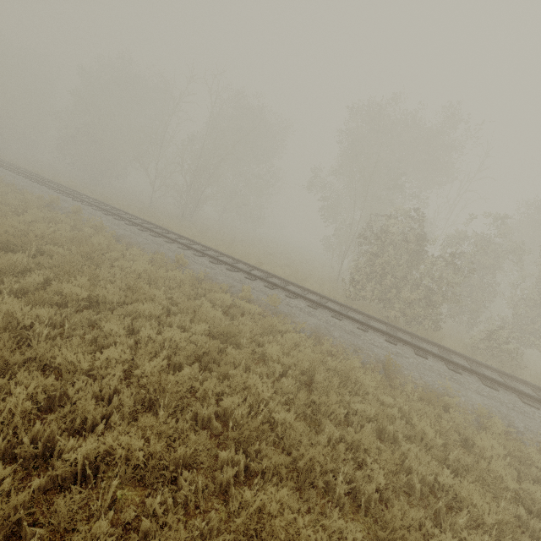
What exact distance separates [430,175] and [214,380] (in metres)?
28.6

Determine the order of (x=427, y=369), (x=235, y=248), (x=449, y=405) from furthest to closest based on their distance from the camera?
(x=235, y=248), (x=427, y=369), (x=449, y=405)

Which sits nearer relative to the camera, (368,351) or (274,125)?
(368,351)

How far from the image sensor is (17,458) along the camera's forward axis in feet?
10.2

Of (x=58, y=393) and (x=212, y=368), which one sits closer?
(x=58, y=393)

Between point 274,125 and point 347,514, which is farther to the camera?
point 274,125

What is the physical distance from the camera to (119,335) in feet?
18.5

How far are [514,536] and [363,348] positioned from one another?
5.01 m

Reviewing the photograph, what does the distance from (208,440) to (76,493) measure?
178 cm

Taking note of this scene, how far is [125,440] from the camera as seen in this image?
3109 millimetres

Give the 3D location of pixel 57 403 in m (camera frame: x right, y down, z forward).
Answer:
(-2.86, 1.79, 3.63)

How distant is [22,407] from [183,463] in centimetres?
201

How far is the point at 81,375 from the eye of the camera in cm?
432

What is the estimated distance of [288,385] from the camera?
5.65 metres

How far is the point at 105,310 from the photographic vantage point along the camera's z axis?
6.47 m

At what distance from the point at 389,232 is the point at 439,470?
480 inches

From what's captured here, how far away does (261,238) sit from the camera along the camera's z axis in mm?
34250

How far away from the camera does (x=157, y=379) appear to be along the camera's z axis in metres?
4.26

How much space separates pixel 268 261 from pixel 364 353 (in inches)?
502

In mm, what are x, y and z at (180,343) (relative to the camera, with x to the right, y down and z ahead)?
(-1871, 1519, 5621)

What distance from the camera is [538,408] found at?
777cm

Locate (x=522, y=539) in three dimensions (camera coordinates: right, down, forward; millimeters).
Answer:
(3655, 3900, 3918)

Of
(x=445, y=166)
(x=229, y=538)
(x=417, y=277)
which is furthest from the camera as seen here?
(x=445, y=166)
